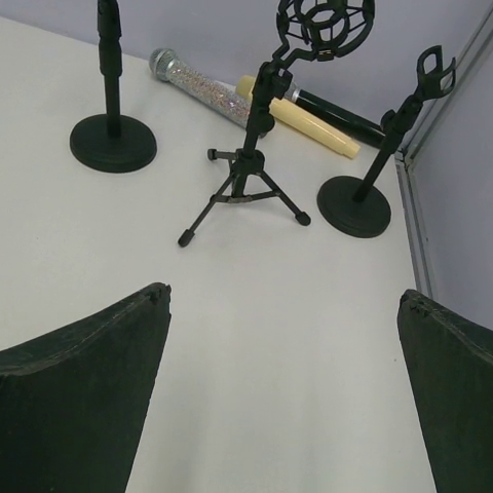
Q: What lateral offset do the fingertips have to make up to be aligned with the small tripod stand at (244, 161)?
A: 50 mm left, more or less.
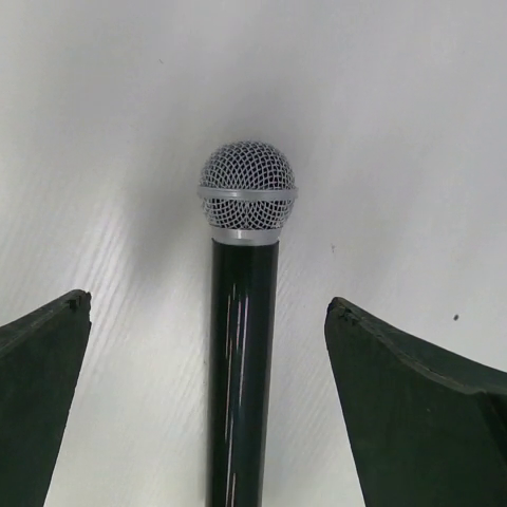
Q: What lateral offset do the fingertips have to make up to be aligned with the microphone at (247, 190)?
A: 19 mm right, more or less.
